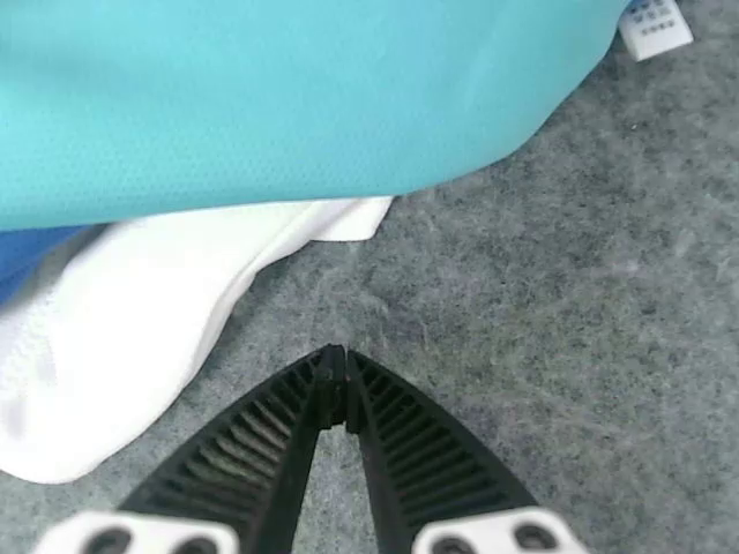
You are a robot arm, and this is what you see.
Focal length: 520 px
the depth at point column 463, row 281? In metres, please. 0.131 m.
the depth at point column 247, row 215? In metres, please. 0.135 m.
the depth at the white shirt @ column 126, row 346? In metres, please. 0.135 m.
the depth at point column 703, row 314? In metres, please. 0.127 m.
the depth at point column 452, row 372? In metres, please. 0.129 m.
